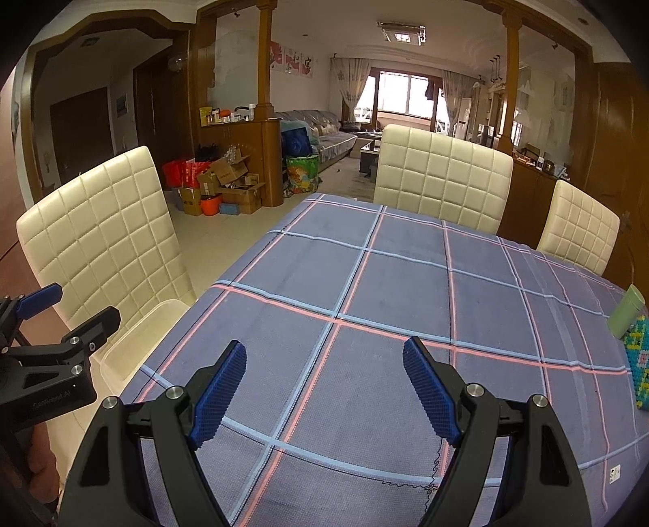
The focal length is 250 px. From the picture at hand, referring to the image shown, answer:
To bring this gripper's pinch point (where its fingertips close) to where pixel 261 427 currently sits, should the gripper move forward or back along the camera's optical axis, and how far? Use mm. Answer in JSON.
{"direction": "forward", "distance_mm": 67}

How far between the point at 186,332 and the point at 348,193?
2.694 m

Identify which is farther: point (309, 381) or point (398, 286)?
point (398, 286)

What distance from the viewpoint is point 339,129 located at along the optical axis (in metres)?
4.912

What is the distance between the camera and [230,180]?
2071 mm

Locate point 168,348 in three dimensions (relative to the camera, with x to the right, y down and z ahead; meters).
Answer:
(-0.190, 0.089, 0.254)

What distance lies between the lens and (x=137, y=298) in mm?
512

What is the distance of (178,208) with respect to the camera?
2364 millimetres

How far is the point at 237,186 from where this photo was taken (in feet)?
7.028

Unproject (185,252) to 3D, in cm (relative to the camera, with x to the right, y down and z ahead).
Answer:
(-109.1, -18.0, 175.3)

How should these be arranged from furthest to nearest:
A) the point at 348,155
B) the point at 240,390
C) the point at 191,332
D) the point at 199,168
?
the point at 348,155 > the point at 199,168 > the point at 191,332 > the point at 240,390

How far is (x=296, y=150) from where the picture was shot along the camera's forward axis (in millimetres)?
2495

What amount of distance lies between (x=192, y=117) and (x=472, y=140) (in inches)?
185.09

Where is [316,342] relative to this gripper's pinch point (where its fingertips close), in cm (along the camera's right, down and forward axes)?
(-1.0, 4.0, 14.9)

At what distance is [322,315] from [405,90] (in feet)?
20.209

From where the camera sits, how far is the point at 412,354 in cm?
10.3

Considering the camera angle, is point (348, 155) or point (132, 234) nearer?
point (132, 234)

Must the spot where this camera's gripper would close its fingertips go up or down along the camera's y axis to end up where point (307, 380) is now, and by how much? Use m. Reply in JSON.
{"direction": "down", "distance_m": 0.071}

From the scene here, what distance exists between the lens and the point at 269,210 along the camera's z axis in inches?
91.26

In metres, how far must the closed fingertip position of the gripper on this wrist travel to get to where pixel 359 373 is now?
0.141

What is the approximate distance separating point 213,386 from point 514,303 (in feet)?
1.455

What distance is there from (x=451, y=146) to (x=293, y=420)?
2.349 feet

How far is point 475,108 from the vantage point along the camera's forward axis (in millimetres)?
3390

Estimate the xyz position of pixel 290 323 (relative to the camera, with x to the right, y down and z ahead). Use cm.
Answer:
(-4.1, 5.8, 29.9)

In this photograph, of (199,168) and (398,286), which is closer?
(398,286)

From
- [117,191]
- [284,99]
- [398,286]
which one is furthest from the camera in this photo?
[284,99]

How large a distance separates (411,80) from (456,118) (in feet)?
4.379
